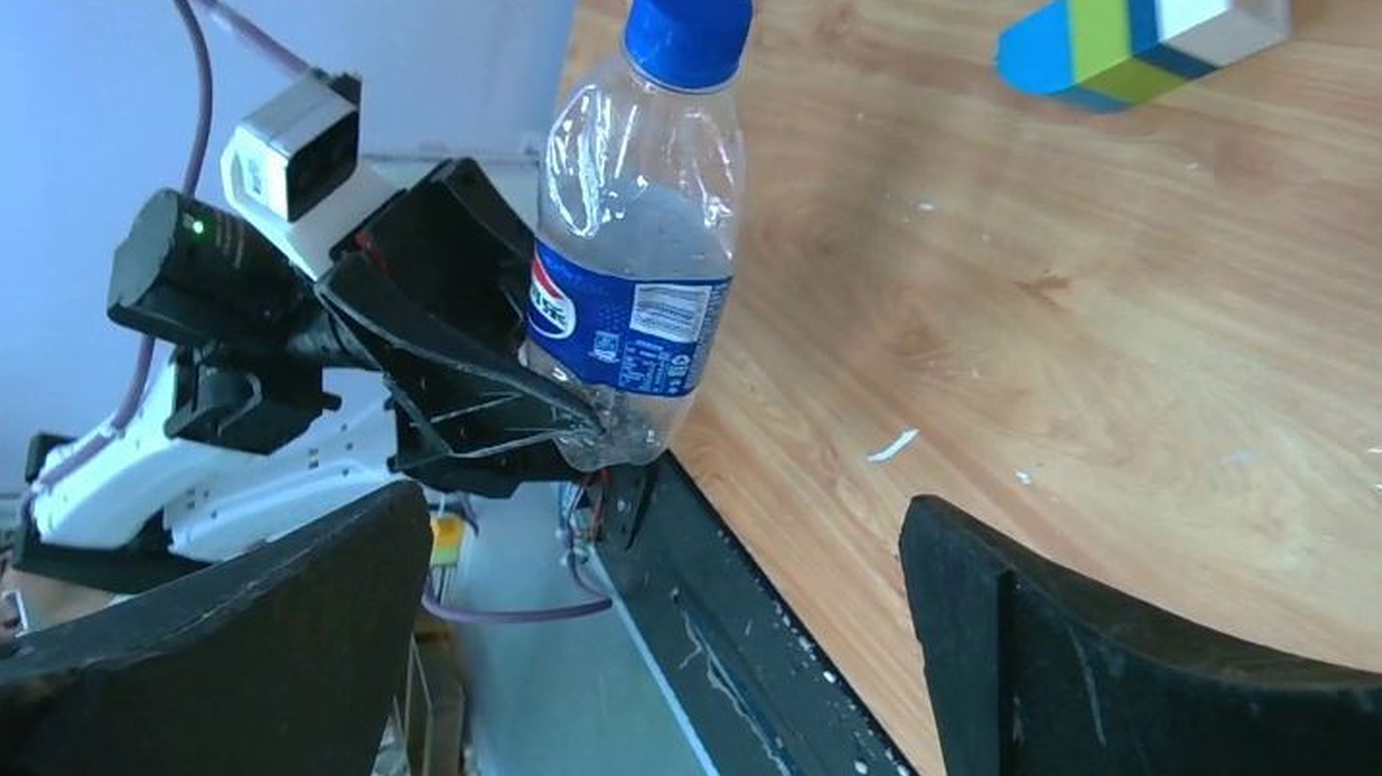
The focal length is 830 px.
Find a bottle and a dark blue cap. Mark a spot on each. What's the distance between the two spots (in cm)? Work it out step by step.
Bottle: at (645, 141), depth ≈ 23.2 cm
Dark blue cap: at (690, 6), depth ≈ 19.4 cm
Difference across the image ≈ 2.4 cm
Depth difference = 23.2 - 19.4 = 3.8 cm
Straight-line distance = √(difference across the image² + depth difference²) = √(2.4² + 3.8²) = 4.5 cm
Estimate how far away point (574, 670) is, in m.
0.681
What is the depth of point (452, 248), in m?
0.365
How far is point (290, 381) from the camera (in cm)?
42.5
